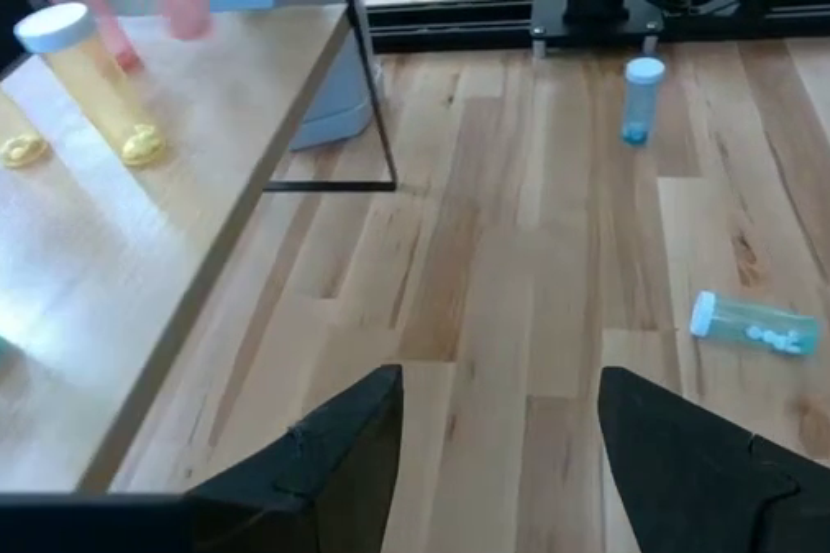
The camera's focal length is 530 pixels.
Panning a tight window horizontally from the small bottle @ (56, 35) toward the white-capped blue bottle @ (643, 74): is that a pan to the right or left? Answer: Right.
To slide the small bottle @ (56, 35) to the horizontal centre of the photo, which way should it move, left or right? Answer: Right.
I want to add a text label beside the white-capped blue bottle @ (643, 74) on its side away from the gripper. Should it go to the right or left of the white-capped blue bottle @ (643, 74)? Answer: Right.
